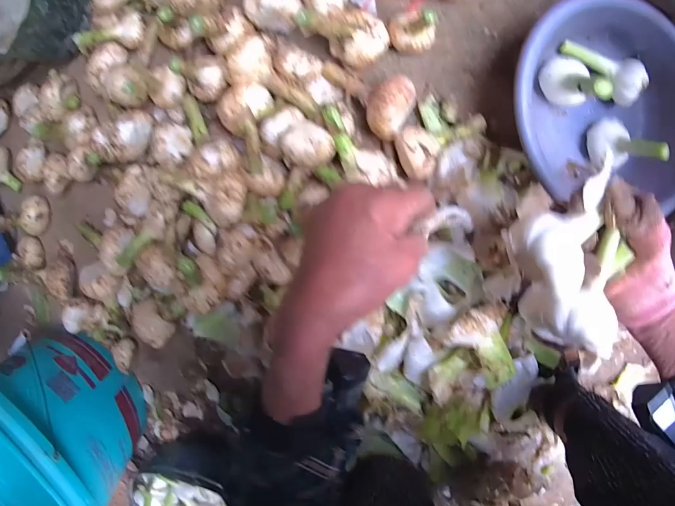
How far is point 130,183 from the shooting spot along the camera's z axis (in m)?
0.377

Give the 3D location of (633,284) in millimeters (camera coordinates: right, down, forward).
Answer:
(215, 23, 232)

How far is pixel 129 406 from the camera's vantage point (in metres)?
0.477

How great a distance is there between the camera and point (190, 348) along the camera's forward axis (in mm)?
481

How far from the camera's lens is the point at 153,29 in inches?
13.88

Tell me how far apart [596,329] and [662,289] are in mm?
210

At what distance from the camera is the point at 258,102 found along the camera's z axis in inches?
13.80

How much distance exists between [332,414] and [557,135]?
353 mm

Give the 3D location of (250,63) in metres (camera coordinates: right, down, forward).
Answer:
(-0.087, -0.170, 0.329)

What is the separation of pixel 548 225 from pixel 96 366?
566mm

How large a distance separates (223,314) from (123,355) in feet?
0.590

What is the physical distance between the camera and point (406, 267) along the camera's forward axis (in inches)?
8.93

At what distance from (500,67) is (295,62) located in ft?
0.689

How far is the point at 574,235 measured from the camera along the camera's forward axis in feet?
0.708

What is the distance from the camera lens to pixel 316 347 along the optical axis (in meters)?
0.223

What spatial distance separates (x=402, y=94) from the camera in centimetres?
32.4

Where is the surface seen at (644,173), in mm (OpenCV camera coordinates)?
(348, -97, 351)
